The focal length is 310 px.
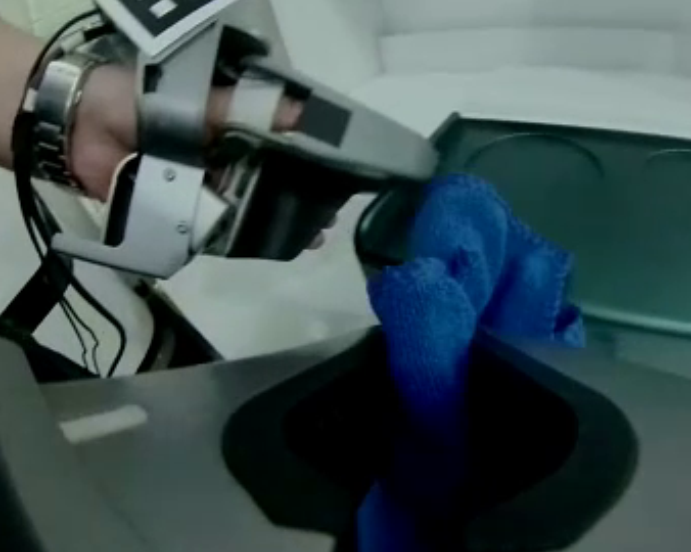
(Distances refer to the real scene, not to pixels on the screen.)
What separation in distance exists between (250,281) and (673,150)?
340 millimetres

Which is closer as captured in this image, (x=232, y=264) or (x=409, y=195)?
(x=409, y=195)

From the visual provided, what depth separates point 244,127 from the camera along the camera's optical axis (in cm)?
12.9

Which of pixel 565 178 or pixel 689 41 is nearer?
pixel 565 178

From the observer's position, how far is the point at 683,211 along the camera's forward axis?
0.090 meters

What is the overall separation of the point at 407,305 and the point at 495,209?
0.050 meters

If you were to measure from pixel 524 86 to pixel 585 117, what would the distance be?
121 millimetres

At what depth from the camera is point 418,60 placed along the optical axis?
1.695 ft

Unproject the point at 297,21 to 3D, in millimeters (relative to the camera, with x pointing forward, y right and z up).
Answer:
(428, -113, 418)

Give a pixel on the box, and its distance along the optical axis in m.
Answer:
(673,223), 0.091 m

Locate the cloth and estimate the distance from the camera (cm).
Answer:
(458, 264), 9.8 cm

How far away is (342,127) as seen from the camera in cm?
13.2

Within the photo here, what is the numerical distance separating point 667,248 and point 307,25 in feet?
1.961

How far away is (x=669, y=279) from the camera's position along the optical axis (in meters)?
0.083

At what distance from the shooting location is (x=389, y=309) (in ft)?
0.292

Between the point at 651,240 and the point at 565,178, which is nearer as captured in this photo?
the point at 651,240

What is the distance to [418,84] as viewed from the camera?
48.1 centimetres

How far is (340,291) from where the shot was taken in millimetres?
245

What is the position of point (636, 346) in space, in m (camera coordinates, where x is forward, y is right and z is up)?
(0.094, 0.112, -0.039)
